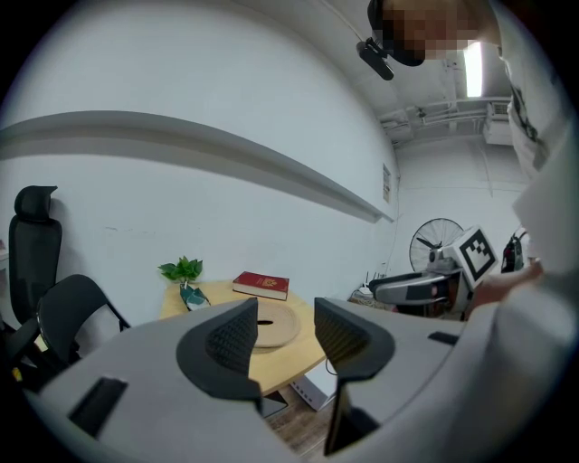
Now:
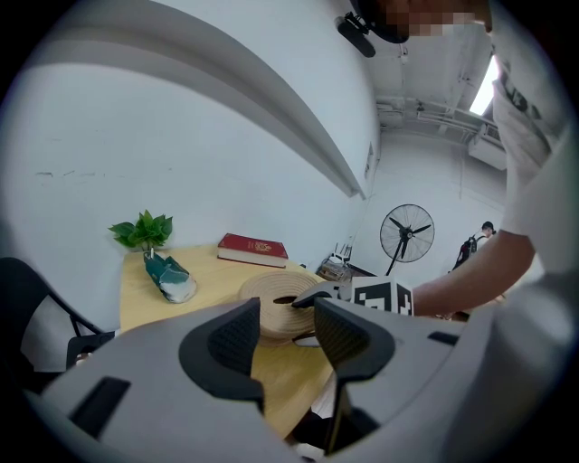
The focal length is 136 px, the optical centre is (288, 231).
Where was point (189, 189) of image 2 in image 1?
[213, 241]
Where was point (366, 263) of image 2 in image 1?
hidden
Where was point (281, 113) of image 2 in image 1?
[280, 169]
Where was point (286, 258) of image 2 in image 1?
[285, 292]
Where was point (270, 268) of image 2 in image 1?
[273, 300]
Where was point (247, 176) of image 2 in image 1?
[257, 226]
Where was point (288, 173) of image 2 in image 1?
[294, 216]
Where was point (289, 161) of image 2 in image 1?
[294, 206]
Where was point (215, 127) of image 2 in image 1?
[227, 194]
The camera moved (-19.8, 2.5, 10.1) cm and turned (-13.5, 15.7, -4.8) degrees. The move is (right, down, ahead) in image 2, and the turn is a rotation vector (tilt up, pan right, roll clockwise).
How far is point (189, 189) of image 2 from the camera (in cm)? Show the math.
In image 1: (213, 241)
Lens distortion: too large to triangulate
Depth ≈ 43.7 cm
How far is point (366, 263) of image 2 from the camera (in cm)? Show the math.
In image 1: hidden, so can't triangulate
Depth ≈ 265.1 cm
